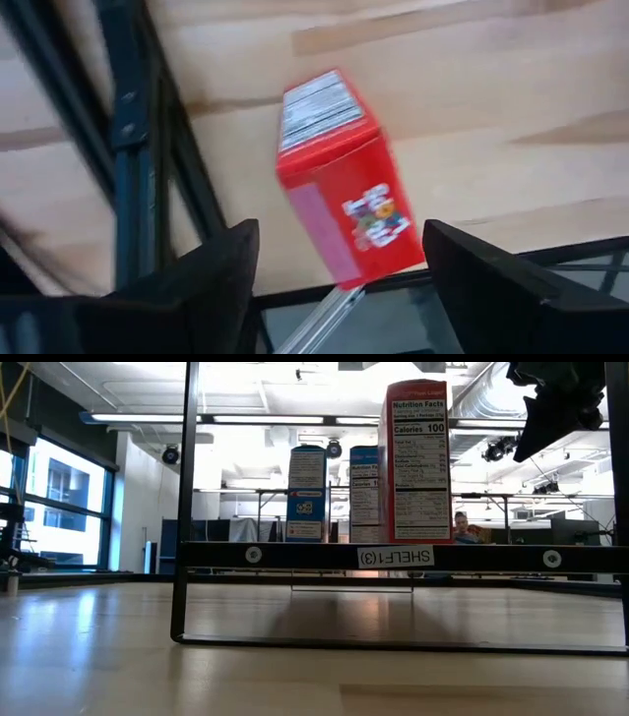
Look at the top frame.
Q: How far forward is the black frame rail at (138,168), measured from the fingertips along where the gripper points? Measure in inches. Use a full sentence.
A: The fingertips would draw even with the black frame rail at (138,168) after a forward move of 2.6 inches.
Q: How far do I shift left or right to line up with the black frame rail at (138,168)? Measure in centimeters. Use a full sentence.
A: Compared with the fingertips, the black frame rail at (138,168) sits off to the side by 10.7 centimeters to the left.
